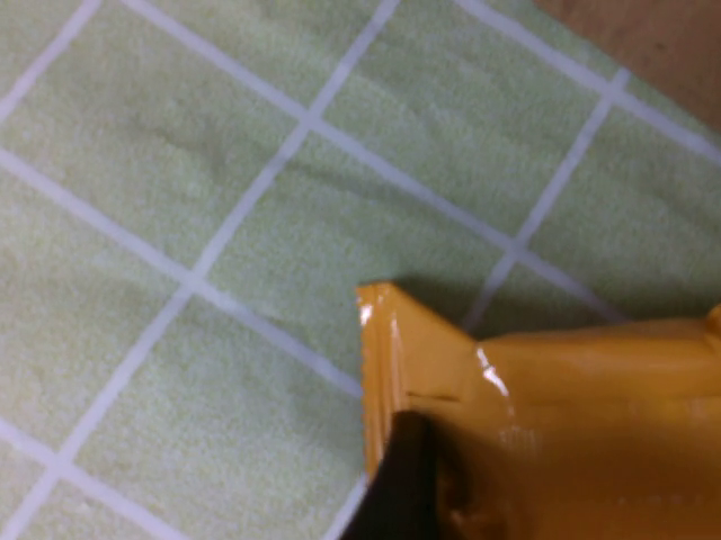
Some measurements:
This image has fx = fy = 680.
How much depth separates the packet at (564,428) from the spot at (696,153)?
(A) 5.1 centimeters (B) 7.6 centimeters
A
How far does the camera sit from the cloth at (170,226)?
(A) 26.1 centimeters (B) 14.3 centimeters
B
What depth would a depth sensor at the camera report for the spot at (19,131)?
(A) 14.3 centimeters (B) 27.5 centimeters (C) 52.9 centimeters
A
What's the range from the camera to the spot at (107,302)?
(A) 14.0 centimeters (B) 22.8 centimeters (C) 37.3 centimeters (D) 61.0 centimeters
A
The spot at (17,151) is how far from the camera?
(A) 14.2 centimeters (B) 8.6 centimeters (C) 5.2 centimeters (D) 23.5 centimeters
A
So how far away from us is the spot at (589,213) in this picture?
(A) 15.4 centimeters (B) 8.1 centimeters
A
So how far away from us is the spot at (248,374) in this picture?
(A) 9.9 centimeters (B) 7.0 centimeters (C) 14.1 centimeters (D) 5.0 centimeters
C
